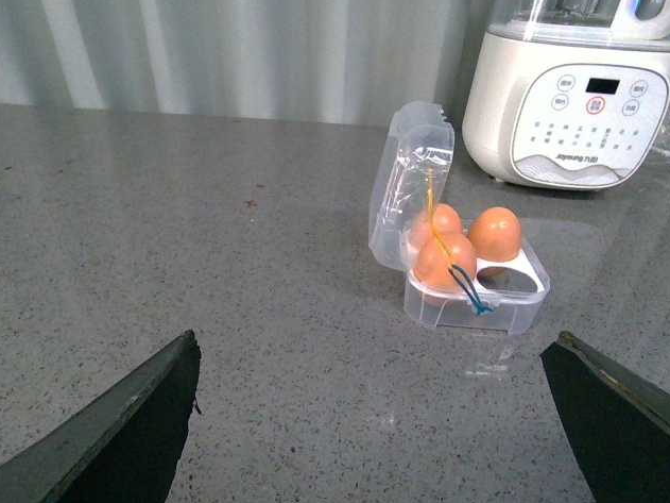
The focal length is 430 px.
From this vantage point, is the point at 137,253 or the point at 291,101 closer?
the point at 137,253

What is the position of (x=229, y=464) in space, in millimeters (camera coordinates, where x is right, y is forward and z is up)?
(-52, 207, -105)

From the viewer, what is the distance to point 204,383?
0.249 metres

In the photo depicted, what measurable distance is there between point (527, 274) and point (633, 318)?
3.80 inches

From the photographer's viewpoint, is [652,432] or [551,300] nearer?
[652,432]

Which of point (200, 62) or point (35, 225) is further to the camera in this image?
point (200, 62)

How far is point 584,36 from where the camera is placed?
17.96 inches

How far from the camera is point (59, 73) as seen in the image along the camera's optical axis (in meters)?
0.746

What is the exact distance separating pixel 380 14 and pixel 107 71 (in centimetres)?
47.7

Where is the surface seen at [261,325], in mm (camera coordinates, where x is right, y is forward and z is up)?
(-51, 294, -52)

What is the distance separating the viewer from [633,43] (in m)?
0.446

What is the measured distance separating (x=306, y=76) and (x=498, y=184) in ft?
1.236

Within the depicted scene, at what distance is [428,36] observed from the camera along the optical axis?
67.2cm

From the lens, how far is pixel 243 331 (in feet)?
0.944

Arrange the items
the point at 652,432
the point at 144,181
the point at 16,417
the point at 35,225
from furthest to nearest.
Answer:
the point at 144,181 → the point at 35,225 → the point at 16,417 → the point at 652,432

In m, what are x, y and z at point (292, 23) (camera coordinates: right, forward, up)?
(-0.068, 0.678, 0.363)

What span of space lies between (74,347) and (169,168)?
319 mm

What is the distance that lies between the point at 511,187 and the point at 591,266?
0.176 meters

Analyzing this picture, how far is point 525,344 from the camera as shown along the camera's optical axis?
29.0 centimetres

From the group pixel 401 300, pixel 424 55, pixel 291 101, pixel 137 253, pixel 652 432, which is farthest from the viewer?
pixel 291 101

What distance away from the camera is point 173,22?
0.686m

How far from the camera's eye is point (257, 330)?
28.9 cm

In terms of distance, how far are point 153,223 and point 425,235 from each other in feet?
0.887
